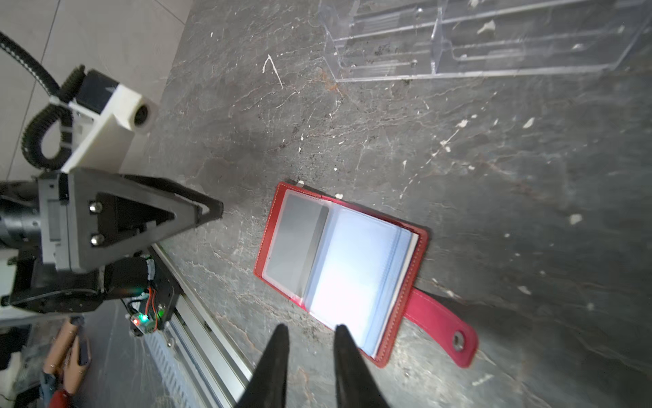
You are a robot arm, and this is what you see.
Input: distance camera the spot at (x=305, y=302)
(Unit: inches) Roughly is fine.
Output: 9 in
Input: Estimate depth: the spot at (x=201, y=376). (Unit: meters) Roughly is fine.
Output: 0.29 m
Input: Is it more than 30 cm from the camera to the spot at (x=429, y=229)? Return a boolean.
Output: false
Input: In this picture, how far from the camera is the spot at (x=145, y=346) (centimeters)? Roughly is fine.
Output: 38 cm
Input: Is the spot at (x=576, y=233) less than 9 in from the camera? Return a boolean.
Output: true
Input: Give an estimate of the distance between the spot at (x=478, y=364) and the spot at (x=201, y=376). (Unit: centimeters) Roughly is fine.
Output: 31 cm
